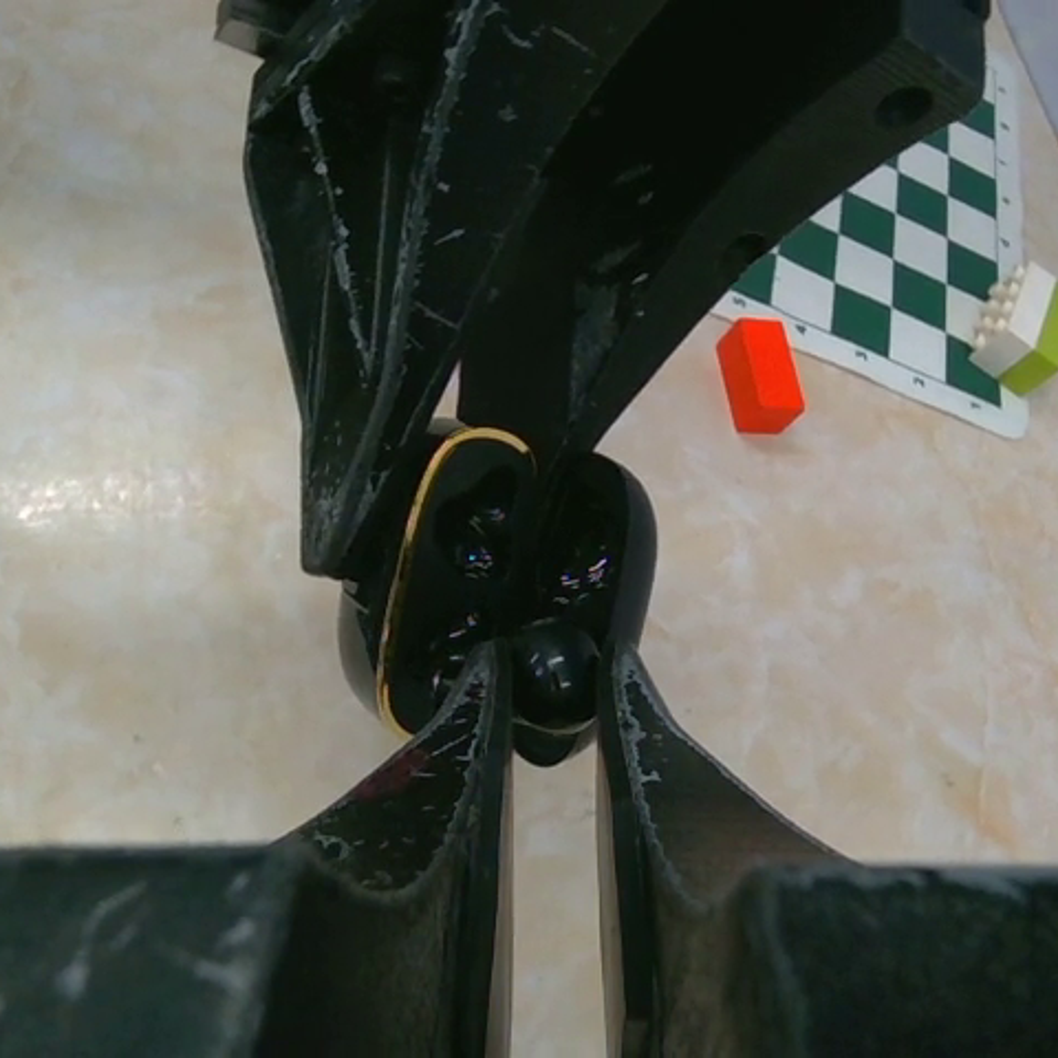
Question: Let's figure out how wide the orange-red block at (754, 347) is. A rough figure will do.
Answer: Close to 33mm.

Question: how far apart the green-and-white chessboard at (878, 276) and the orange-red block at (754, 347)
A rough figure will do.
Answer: approx 134mm

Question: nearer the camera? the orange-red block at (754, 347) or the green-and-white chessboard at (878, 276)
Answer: The orange-red block is closer.

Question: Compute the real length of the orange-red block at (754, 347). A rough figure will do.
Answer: Approximately 56mm.

